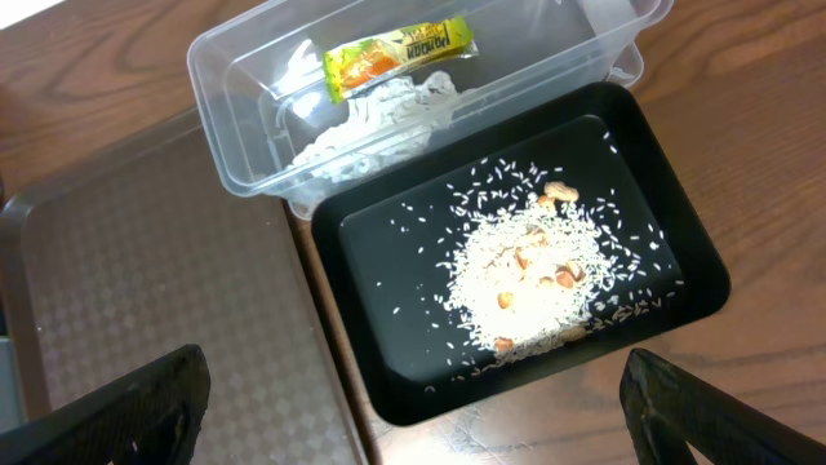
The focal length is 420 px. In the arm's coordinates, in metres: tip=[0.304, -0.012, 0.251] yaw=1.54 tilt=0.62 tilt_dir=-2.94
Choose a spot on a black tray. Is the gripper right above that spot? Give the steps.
Black tray: at (584, 134)
Where the gripper would land: (463, 326)
Offset right in the picture ≈ 0.105 m
Offset up in the picture ≈ 0.159 m
Picture right, in the arm's axes = (cos(yaw), sin(yaw)) = (cos(1.54), sin(1.54)) = (0.031, 1.000)
Picture up, in the arm's axes = (-sin(yaw), cos(yaw)) = (-1.000, 0.031)
Move = offset right × picture right + offset up × picture up = 0.105 × (0.031, 1.000) + 0.159 × (-1.000, 0.031) = (-0.156, 0.110) m
Goal = tip + move = (0.304, -0.012) + (-0.156, 0.110) = (0.148, 0.098) m
Length of the move = √((-0.156)² + 0.110²) = 0.191 m
Lined up (within 0.02 m)? 0.191 ≥ 0.02, so no
